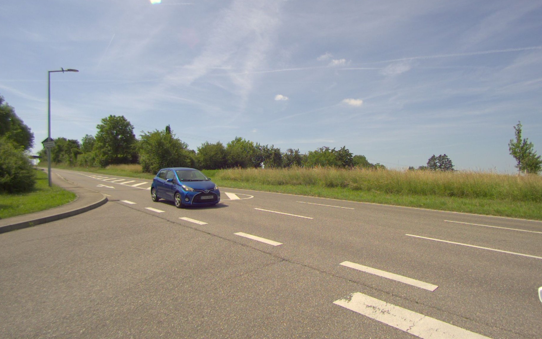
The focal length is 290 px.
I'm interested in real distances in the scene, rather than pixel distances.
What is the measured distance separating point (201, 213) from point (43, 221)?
4160 mm

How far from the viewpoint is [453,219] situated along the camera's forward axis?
8.58 metres

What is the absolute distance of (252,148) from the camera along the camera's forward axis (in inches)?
1999

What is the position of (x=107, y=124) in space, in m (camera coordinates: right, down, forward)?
(-35.49, -9.37, 63.20)

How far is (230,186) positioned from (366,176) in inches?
385

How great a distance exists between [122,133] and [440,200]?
220 ft

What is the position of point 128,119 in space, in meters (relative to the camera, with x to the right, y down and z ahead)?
(-34.06, -11.48, 69.54)

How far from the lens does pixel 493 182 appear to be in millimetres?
13366

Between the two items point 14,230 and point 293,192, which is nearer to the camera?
point 14,230

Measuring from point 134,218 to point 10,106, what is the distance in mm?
30220

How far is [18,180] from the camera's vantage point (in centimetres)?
1501

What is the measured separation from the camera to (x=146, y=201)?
12.6 metres

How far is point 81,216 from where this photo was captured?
342 inches

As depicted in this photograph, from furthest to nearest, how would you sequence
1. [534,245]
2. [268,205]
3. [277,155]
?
[277,155]
[268,205]
[534,245]

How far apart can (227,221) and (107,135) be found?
2617 inches

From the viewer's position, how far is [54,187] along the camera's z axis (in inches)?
639

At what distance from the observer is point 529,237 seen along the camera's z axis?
6.57 metres

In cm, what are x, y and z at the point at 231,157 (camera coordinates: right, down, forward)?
(-615, -174, 4516)

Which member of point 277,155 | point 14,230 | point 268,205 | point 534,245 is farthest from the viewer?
point 277,155

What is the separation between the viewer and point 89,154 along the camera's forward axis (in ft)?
220

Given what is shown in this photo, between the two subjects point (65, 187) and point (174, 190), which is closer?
point (174, 190)

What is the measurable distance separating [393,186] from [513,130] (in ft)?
55.0

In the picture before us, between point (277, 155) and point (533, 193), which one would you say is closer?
point (533, 193)
